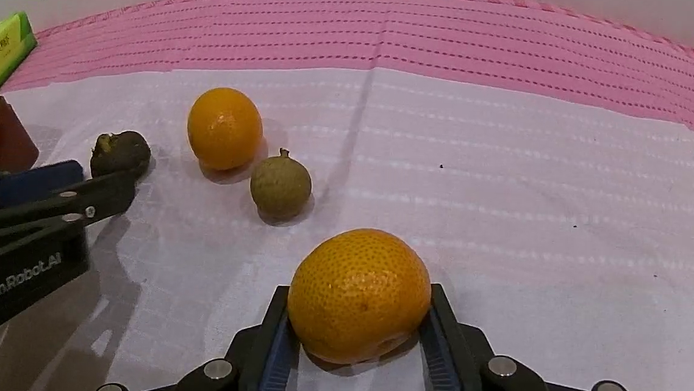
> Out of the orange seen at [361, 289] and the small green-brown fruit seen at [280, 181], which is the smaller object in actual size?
The small green-brown fruit
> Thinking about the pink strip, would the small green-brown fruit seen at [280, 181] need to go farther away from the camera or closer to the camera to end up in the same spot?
Farther
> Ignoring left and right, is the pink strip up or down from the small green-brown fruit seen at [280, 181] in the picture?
Up
